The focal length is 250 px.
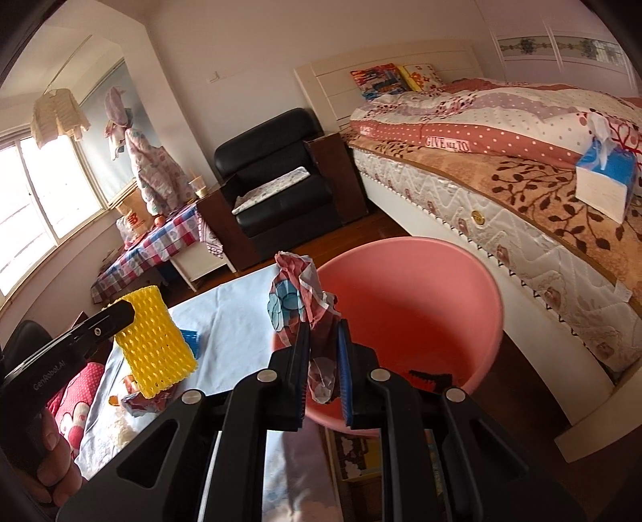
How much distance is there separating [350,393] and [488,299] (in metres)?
0.180

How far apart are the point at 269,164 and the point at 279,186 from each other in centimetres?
37.5

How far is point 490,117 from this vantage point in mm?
392

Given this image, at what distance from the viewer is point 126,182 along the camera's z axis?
174.4 cm

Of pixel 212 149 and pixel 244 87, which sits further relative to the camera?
pixel 212 149

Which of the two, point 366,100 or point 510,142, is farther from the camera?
point 366,100

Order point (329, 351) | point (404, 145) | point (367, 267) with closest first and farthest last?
point (329, 351), point (367, 267), point (404, 145)

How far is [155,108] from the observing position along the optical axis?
1370 millimetres

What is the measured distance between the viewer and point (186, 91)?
1.449 m

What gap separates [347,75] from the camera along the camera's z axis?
4.871 ft

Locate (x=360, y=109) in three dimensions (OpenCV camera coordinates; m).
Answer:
(0.247, -1.000, 1.356)

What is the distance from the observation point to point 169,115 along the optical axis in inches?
56.79

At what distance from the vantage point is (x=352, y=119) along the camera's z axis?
1.378 m

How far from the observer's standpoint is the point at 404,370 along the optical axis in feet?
1.162

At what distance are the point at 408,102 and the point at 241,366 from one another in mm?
1449

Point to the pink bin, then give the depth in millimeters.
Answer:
(421, 297), 319 millimeters

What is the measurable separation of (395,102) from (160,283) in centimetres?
237.0

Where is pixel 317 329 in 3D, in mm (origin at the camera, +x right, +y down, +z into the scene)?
(-2, 30, 115)
